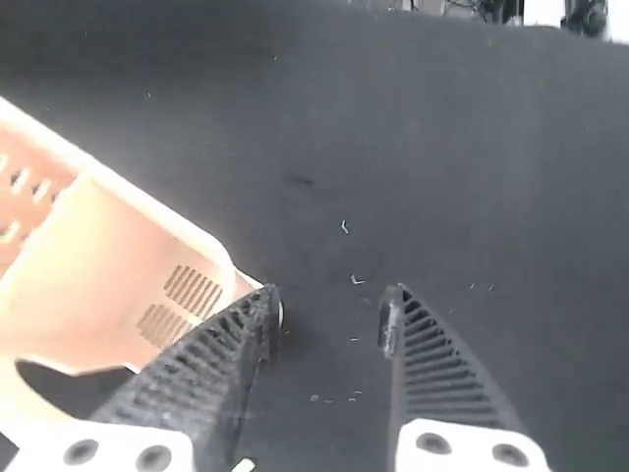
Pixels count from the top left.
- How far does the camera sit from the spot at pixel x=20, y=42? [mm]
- approximately 314 mm
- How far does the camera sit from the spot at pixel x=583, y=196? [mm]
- approximately 289 mm
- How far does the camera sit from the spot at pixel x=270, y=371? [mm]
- approximately 272 mm
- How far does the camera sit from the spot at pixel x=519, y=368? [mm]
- approximately 269 mm
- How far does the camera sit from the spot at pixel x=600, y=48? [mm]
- approximately 309 mm
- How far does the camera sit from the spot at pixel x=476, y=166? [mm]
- approximately 294 mm
